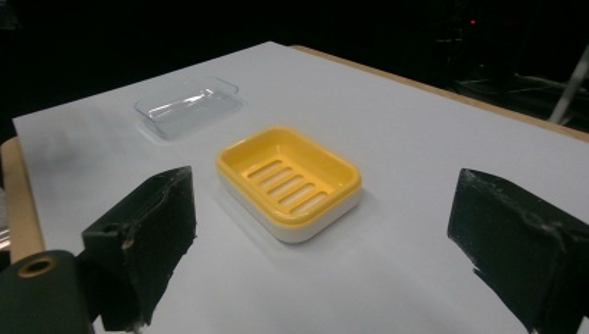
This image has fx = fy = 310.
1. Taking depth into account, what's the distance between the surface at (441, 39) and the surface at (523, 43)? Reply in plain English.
375 millimetres
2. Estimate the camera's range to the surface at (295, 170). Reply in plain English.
It's about 327 millimetres away.
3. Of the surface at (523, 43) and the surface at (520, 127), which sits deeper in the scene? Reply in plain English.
Looks like the surface at (523, 43).
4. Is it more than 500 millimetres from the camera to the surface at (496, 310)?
no
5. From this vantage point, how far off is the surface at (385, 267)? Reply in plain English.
The depth is 243 millimetres.
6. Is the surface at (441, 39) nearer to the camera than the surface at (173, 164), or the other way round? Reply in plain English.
The surface at (173, 164) is closest.
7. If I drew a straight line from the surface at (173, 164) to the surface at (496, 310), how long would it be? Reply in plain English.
Just about 335 millimetres.
